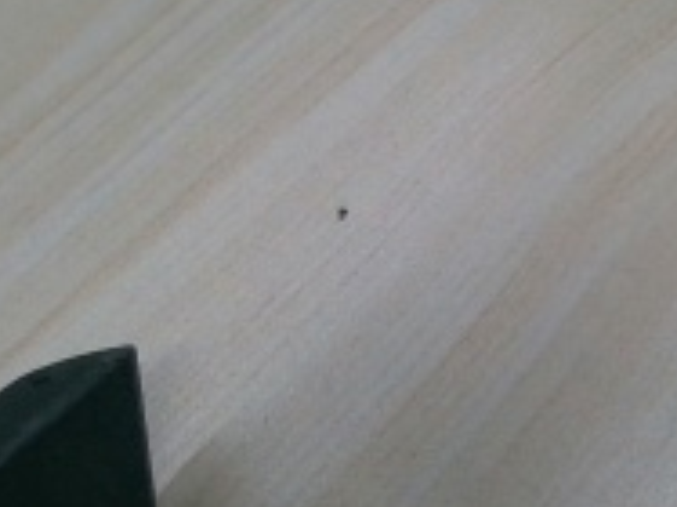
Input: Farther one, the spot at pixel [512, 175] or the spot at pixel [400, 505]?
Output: the spot at pixel [512, 175]
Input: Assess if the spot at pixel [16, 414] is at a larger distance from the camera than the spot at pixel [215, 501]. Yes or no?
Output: no
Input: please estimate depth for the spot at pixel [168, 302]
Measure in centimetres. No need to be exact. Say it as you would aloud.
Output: twelve centimetres
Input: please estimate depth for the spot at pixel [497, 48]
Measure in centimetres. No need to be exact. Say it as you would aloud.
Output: thirteen centimetres
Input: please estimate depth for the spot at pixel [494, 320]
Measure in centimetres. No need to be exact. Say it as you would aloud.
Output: eleven centimetres
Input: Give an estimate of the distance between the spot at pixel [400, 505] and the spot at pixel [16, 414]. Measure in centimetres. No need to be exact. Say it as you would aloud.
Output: five centimetres
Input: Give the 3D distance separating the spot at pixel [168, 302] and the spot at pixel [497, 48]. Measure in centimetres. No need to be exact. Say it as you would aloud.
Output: seven centimetres
